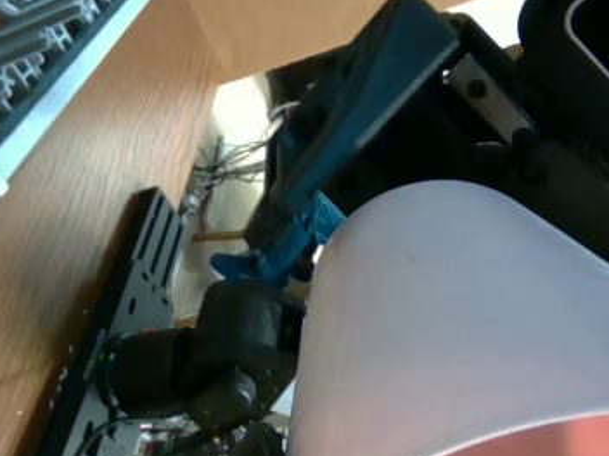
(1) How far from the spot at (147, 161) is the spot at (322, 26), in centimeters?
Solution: ~35.0 centimeters
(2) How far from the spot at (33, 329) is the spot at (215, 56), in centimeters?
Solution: ~55.4 centimeters
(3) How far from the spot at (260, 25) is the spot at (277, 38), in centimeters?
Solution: ~3.1 centimeters
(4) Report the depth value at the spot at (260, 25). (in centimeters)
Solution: ~79.2 centimeters
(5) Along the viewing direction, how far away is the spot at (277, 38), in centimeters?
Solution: ~80.4 centimeters
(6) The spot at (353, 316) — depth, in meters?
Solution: ~0.093 meters
